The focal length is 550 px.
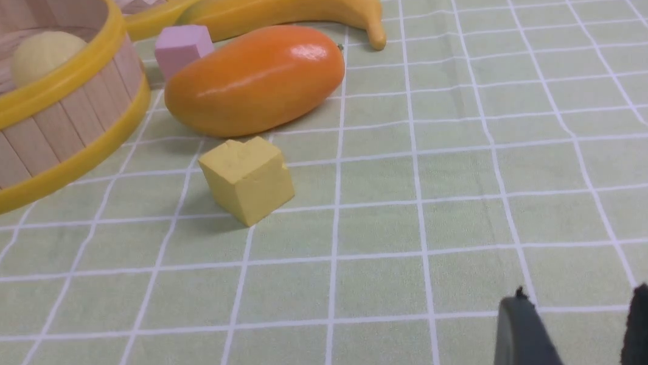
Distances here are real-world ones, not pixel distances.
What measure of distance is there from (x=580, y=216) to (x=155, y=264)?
0.235m

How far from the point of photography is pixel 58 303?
300mm

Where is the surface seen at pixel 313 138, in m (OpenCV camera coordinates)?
(-0.007, -0.030, 0.379)

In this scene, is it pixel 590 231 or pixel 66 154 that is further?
pixel 66 154

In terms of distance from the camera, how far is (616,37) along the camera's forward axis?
0.425 meters

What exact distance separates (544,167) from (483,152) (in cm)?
3.8

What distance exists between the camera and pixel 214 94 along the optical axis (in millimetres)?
365

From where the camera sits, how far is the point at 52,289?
30.7 centimetres

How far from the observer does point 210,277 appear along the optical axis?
0.299 metres

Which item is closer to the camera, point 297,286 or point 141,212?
point 297,286

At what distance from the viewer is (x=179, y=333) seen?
274 mm

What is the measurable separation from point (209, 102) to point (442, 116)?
15.7cm

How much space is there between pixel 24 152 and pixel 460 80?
29.7 cm

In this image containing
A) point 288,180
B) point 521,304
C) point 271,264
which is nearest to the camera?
point 521,304

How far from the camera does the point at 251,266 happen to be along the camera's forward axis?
300mm

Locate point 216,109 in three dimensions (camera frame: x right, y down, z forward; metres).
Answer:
(-0.070, -0.048, 0.368)

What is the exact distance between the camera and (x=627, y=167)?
1.040 ft

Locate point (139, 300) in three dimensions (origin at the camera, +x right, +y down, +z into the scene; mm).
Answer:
(-96, 62, 293)

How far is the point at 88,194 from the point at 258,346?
17.3 centimetres

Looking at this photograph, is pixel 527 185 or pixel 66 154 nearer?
pixel 527 185

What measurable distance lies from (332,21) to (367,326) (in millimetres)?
322

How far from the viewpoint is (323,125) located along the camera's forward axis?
0.389 metres

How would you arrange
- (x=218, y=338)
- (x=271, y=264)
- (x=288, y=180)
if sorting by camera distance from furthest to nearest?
(x=288, y=180) > (x=271, y=264) > (x=218, y=338)
